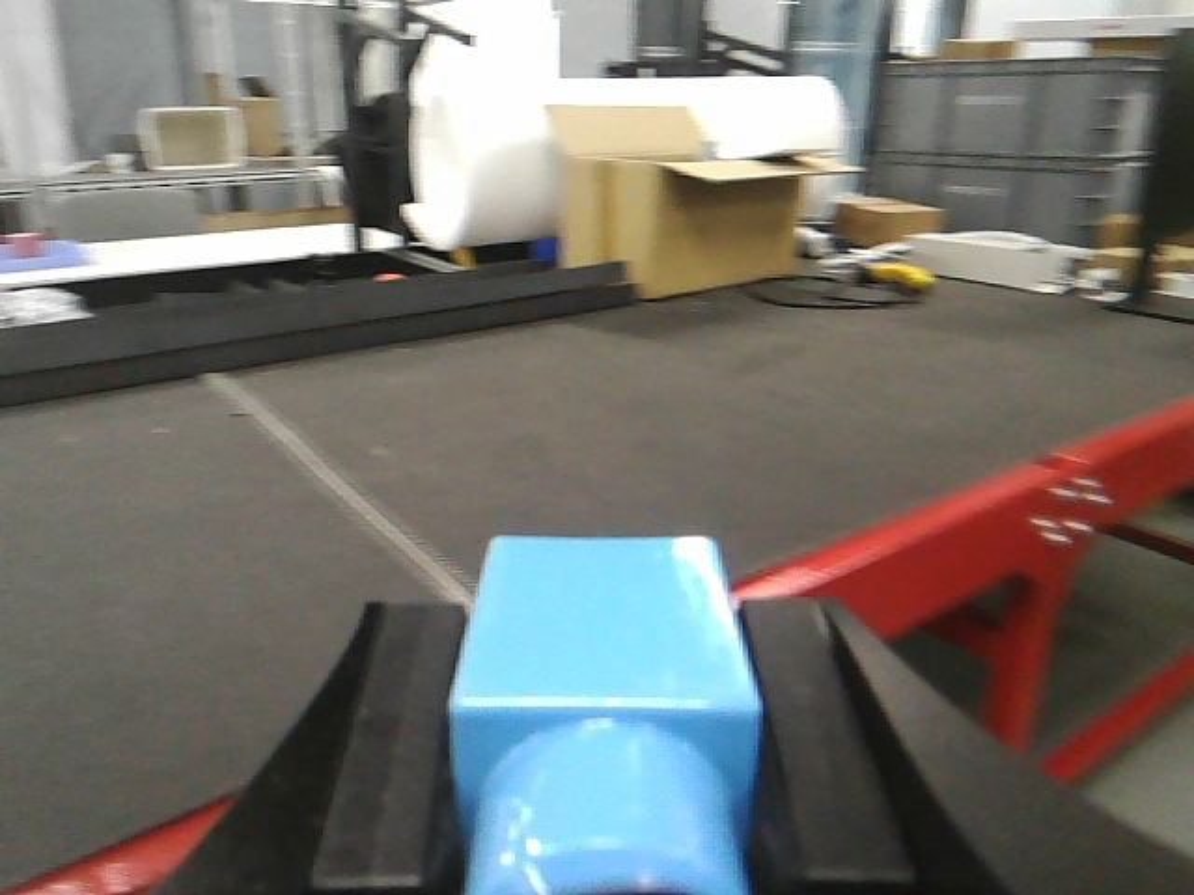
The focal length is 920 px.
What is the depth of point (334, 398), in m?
1.195
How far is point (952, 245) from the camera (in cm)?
186.0
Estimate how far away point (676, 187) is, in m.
1.595
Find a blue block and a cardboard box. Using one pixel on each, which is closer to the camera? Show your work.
Blue block: at (607, 709), depth ≈ 8.8 cm
Cardboard box: at (694, 224), depth ≈ 165.3 cm
Depths: 8.8 < 165.3
Closer: blue block
